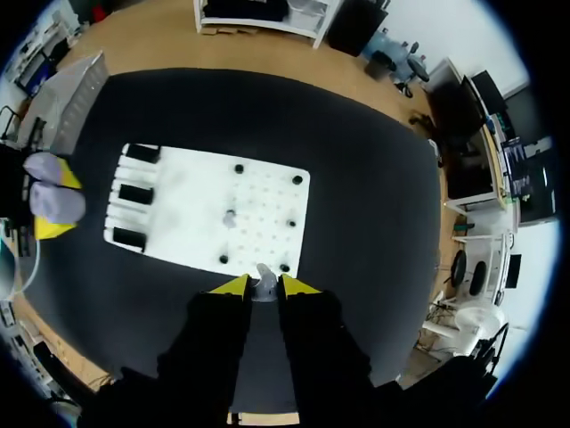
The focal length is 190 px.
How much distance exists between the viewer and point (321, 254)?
26.3 centimetres

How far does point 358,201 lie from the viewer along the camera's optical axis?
0.284 m

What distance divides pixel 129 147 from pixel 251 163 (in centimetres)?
18.6

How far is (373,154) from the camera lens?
303 mm

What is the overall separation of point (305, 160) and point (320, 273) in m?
0.168

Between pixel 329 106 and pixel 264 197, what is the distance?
0.698ft

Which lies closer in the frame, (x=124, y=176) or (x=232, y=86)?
(x=124, y=176)

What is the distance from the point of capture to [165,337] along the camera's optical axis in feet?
0.678

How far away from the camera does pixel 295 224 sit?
0.250 meters

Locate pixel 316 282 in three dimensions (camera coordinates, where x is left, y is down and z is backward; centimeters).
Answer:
(-6.4, 10.8, -25.7)

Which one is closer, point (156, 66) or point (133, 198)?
point (133, 198)

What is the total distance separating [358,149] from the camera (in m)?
0.297

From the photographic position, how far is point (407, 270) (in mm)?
292

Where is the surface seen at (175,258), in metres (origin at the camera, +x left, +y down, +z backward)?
(0.131, 0.067, -0.224)

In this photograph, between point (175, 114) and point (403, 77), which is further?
point (403, 77)

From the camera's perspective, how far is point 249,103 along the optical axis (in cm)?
27.2

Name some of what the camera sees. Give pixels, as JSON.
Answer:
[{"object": "small pale grey earbud", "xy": [264, 275]}]

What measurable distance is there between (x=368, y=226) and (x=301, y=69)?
1.501m
